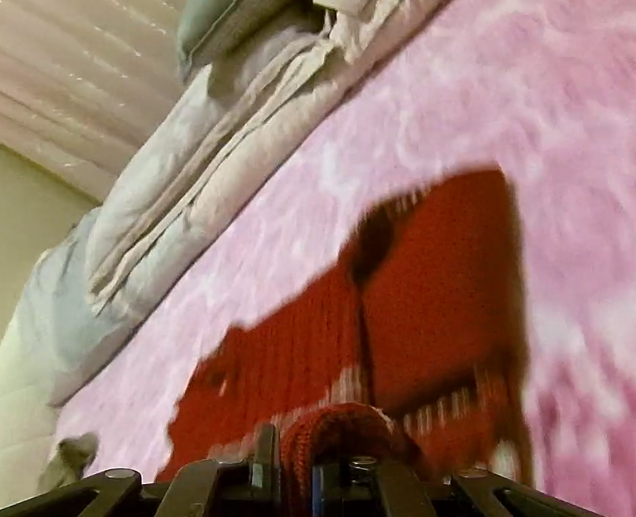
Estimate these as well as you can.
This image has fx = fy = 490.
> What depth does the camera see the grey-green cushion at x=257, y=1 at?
71.1 centimeters.
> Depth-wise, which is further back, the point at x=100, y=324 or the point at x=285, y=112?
The point at x=100, y=324.
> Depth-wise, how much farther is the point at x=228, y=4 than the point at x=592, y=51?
33.8 centimeters.
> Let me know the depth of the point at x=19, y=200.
194.4 centimeters.
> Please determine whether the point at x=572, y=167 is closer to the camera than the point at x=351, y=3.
Yes.
